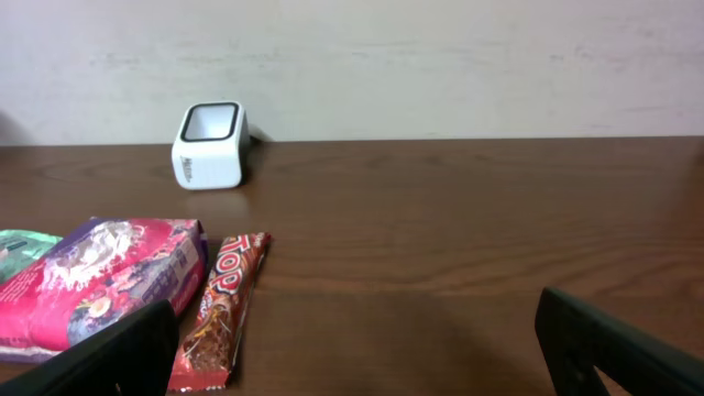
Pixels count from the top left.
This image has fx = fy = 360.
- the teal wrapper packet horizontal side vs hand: left
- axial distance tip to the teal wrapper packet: 20.8 centimetres
